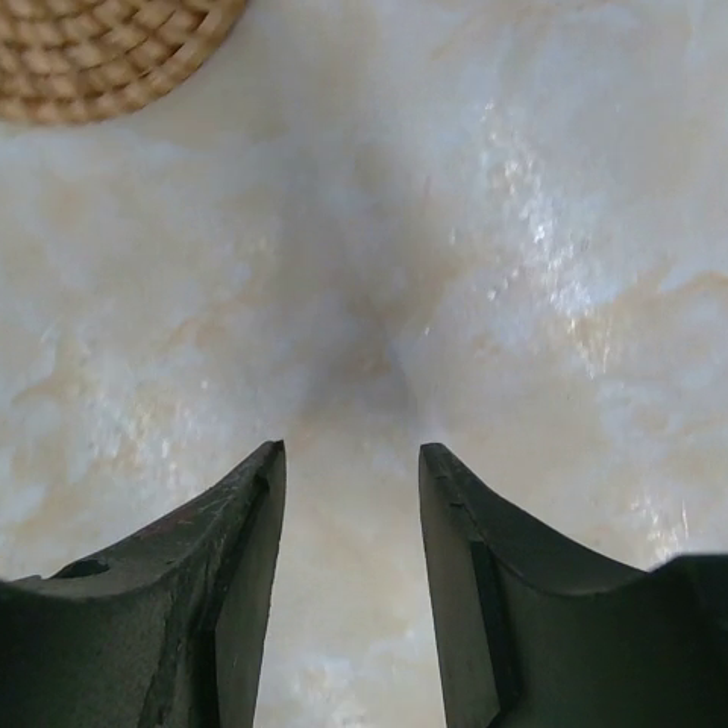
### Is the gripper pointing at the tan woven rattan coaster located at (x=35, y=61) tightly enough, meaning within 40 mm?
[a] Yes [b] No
b

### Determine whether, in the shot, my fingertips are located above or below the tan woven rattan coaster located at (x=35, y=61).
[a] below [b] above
a

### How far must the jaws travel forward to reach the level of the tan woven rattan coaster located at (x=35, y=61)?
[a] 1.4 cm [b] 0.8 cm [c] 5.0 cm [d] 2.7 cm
c

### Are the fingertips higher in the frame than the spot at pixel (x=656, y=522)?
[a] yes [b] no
a

